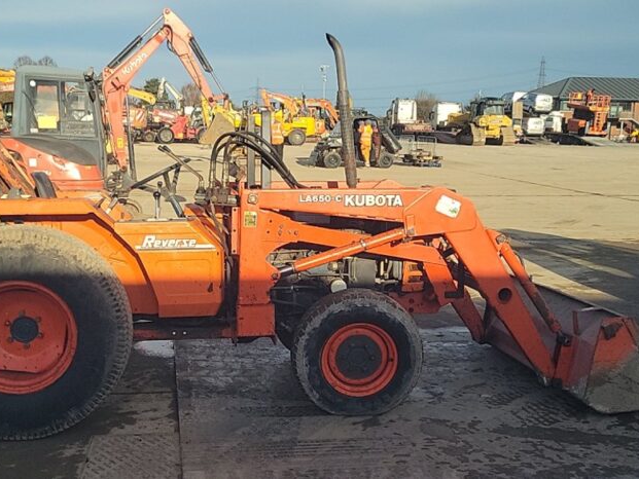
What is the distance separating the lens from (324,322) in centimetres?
412

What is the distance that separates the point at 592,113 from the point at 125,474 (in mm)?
49758

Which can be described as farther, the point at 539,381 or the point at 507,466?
the point at 539,381

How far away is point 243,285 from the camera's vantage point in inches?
166

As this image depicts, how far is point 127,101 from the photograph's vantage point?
39.7 feet

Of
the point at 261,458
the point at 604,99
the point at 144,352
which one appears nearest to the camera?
the point at 261,458

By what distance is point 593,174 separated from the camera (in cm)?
2346

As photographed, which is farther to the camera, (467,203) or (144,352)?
(144,352)

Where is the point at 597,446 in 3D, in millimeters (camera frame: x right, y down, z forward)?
(1526, 1140, 3987)

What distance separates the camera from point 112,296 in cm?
379

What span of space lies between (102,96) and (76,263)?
727 cm

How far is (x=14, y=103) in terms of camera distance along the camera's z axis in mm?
9587

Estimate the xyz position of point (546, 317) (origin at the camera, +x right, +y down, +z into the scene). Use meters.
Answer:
(1.41, 0.48, 4.49)

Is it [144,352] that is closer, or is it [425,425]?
[425,425]

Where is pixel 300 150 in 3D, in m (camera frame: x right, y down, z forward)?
(-0.86, -4.09, 32.93)

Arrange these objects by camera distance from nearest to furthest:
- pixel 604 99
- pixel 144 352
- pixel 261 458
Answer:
pixel 261 458, pixel 144 352, pixel 604 99

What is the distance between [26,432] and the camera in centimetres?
373

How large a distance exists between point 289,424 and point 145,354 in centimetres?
162

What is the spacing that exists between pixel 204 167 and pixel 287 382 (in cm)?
1450

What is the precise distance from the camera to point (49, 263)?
3720 millimetres

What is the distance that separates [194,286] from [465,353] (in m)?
2.33

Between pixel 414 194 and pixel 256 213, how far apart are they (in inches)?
37.4

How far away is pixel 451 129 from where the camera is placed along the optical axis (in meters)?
45.9
